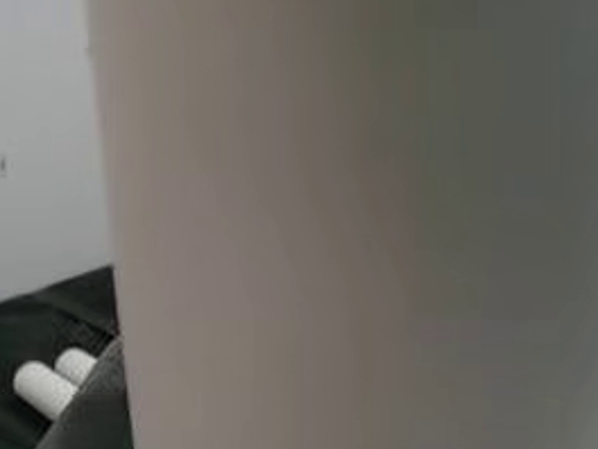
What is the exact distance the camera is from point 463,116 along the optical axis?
49 mm

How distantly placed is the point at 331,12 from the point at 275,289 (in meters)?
0.017

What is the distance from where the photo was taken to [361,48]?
4.8cm

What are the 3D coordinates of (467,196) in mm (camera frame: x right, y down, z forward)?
(9, -2, 51)

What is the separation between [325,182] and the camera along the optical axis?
5.2cm

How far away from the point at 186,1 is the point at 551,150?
2.1 cm

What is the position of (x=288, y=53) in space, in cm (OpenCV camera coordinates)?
(-0.1, -0.9, 4.9)

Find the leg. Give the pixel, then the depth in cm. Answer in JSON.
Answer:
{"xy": [449, 307], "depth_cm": 5.3}

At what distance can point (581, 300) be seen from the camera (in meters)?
0.052

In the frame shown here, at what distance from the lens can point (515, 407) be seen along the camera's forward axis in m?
0.055

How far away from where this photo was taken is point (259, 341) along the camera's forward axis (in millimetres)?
56

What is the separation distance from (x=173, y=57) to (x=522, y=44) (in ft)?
0.062

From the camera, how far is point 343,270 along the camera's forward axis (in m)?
0.054

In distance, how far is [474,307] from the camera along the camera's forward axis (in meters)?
0.053
